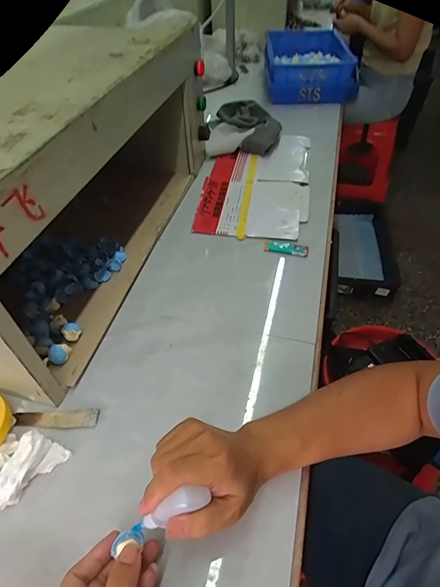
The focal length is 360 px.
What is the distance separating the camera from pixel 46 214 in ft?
1.26

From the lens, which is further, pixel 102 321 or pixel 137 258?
pixel 137 258

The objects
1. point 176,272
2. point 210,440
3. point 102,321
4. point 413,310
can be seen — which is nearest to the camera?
point 210,440

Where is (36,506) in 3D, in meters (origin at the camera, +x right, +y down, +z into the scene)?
(-0.201, 0.234, 0.397)

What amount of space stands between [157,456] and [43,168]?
0.30 metres

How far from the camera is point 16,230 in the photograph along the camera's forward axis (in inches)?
13.79

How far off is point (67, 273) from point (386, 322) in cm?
122.0

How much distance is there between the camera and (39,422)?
455mm

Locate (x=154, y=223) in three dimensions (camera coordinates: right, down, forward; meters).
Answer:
(-0.124, -0.134, 0.691)

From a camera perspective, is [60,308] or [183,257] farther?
[183,257]

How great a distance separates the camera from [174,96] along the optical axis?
2.261ft

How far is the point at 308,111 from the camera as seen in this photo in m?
0.97

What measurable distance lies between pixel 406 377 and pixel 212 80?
1.11 meters

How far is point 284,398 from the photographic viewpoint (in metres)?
0.47

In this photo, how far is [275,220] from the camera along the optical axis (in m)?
0.70

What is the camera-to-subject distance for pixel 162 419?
46.2 centimetres

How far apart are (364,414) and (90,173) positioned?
1.397 ft

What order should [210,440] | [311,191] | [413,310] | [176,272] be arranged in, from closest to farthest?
[210,440] → [176,272] → [311,191] → [413,310]

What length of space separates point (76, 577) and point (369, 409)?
33.0 cm

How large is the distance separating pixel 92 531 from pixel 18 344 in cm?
21.3

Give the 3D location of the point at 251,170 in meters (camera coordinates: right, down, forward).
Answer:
(0.070, -0.272, 0.801)

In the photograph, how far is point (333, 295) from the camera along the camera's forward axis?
988 mm

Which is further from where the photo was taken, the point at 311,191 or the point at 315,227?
the point at 311,191
